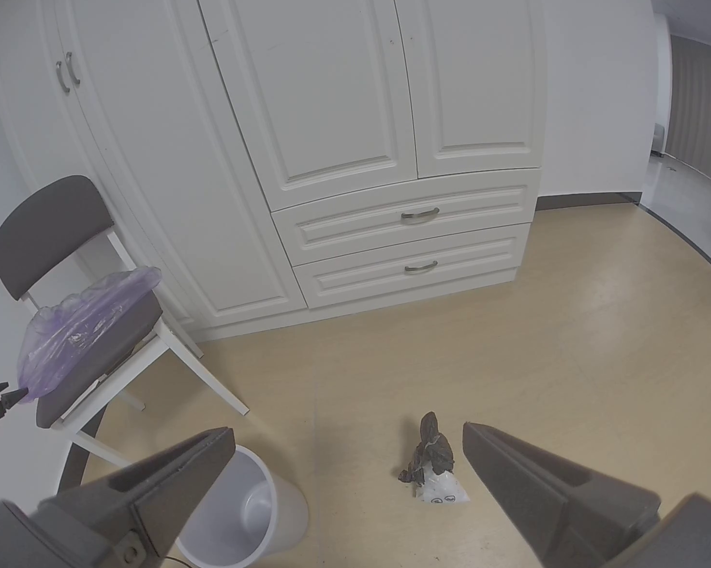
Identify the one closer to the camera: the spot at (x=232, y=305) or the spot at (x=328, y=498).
The spot at (x=328, y=498)
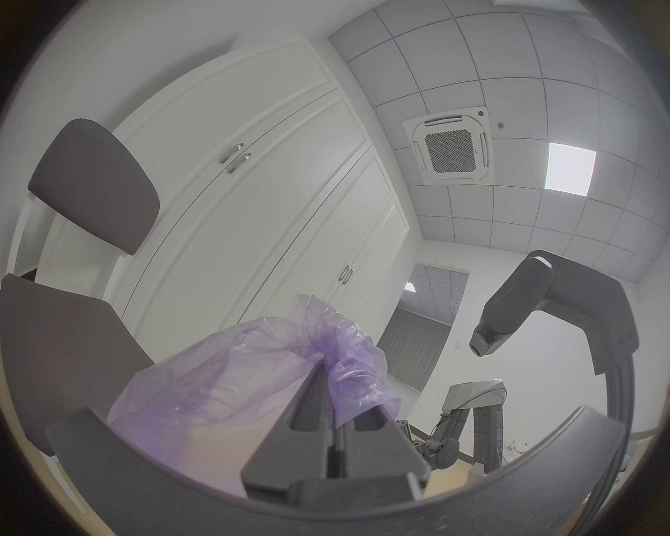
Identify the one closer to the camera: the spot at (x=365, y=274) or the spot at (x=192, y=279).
The spot at (x=192, y=279)
